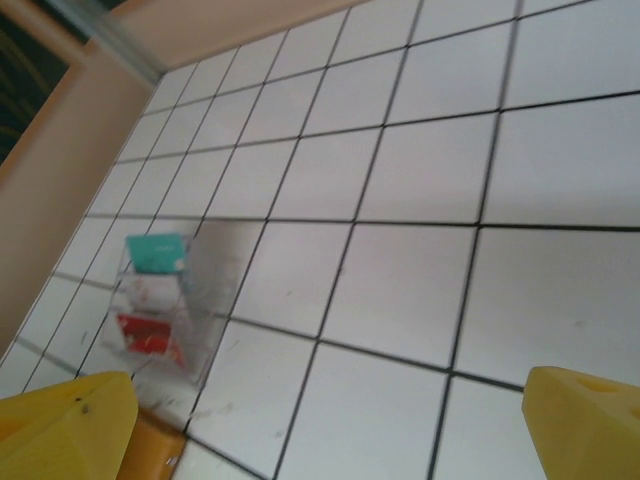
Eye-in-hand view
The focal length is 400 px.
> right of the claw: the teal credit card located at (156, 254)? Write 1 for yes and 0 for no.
0
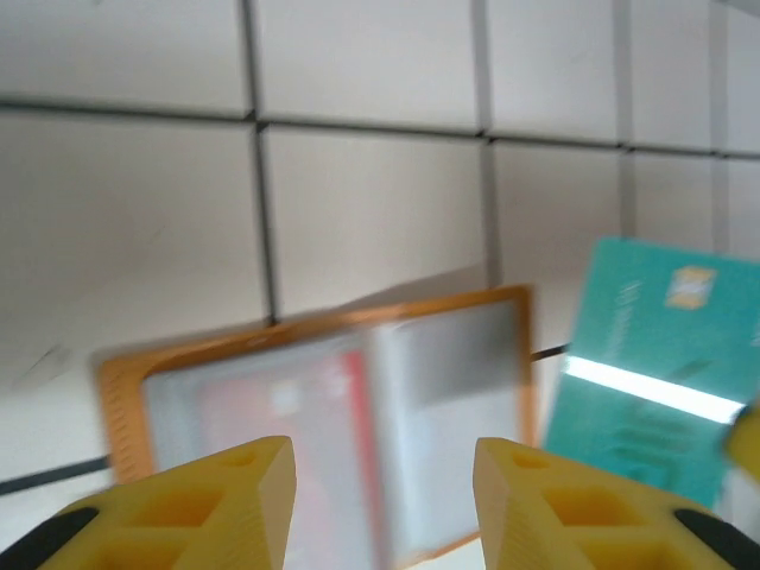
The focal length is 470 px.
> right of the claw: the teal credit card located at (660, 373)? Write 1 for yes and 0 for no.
1
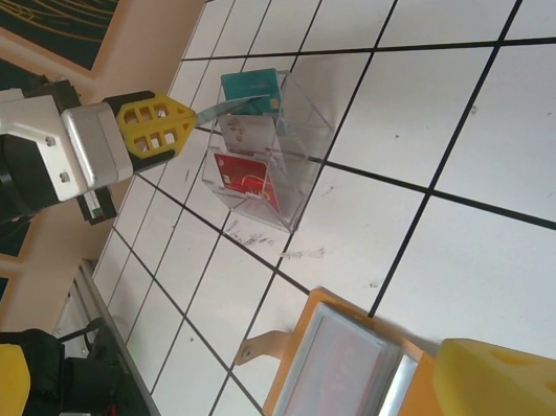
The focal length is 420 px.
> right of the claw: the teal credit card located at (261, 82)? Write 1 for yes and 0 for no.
1
